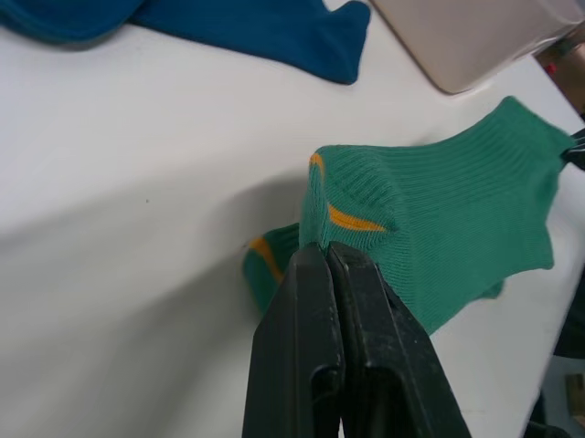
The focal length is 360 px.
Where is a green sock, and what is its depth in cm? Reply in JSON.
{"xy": [450, 213], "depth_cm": 16.4}
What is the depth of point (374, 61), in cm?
30.2
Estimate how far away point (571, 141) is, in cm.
21.1
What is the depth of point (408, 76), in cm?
32.4
